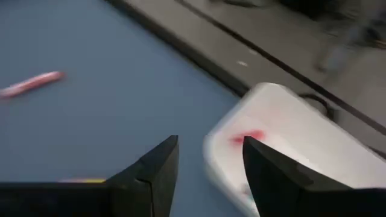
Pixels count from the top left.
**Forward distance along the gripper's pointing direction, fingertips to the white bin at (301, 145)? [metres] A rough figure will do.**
0.14 m

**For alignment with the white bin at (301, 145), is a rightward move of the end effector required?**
yes

